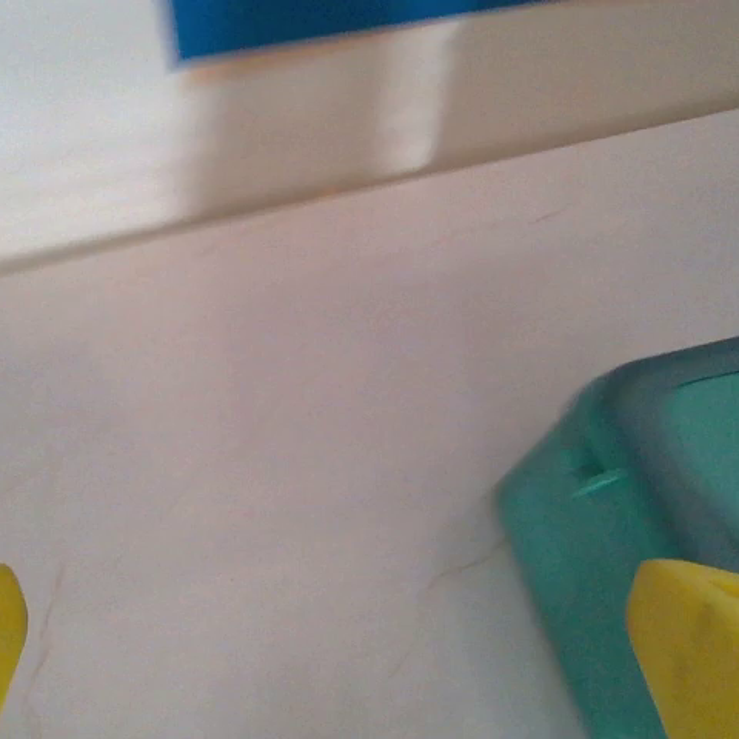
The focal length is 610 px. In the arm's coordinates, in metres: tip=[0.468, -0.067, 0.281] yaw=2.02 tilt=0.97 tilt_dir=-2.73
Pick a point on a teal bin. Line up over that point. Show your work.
Teal bin: at (675, 458)
Where the gripper would land: (298, 676)
Offset right in the picture: about 0.134 m
Offset up in the picture: about 0.063 m
Picture right, in the arm's axes = (cos(yaw), sin(yaw)) = (cos(2.02), sin(2.02)) = (-0.434, 0.901)
Picture up, in the arm's axes = (-sin(yaw), cos(yaw)) = (-0.901, -0.434)
Move = offset right * picture right + offset up * picture up = 0.134 * (-0.434, 0.901) + 0.063 * (-0.901, -0.434) = (-0.115, 0.093) m
Target = tip + move = (0.468, -0.067) + (-0.115, 0.093) = (0.353, 0.026) m
Length of the move = sqrt((-0.115)^2 + 0.093^2) = 0.148 m
Lined up to begin with (within 0.02 m)? 0.148 >= 0.02, so no
